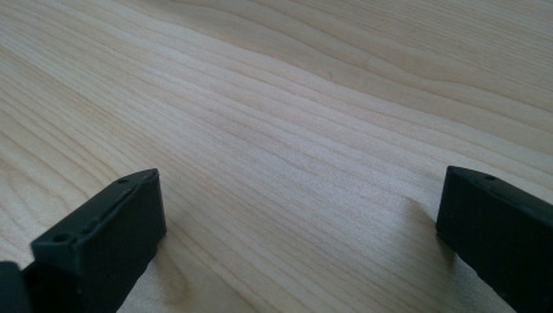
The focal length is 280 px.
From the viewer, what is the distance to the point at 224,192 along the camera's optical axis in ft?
0.342

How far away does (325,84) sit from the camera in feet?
0.414

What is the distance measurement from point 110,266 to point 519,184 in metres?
0.135

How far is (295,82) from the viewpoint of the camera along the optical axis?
127 mm

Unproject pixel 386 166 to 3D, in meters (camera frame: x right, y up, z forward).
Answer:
(0.042, -0.004, 0.109)

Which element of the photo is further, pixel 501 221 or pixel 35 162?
pixel 35 162

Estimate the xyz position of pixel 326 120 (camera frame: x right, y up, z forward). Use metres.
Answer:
(0.021, 0.015, 0.118)

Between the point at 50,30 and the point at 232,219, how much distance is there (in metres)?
0.137

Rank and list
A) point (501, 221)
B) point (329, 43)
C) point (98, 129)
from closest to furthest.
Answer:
point (501, 221) → point (98, 129) → point (329, 43)

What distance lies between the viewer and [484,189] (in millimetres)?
67

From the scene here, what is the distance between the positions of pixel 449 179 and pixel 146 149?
0.345ft

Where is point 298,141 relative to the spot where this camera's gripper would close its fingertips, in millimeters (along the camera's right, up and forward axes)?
(0, 12, 1)

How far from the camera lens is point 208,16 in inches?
5.75

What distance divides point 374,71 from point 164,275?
4.69 inches

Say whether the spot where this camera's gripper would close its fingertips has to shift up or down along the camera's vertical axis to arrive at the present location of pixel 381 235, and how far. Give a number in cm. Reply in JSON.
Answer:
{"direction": "down", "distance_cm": 2.1}

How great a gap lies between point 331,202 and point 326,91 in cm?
5.0

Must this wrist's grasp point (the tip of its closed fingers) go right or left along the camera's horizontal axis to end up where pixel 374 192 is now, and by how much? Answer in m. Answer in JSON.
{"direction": "right", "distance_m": 0.028}

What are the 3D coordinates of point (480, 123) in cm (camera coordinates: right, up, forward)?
(8.5, 1.4, 11.7)

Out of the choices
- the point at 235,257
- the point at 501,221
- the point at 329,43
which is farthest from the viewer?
the point at 329,43

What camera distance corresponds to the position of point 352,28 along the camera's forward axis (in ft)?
0.466

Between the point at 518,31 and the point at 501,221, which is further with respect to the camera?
the point at 518,31

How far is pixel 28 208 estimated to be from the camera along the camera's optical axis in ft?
0.334

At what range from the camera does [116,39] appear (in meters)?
0.139

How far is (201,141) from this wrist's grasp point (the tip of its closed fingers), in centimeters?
4.1

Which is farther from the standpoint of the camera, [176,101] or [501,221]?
[176,101]

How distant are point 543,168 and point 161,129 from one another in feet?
0.495

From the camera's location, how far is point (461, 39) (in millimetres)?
138
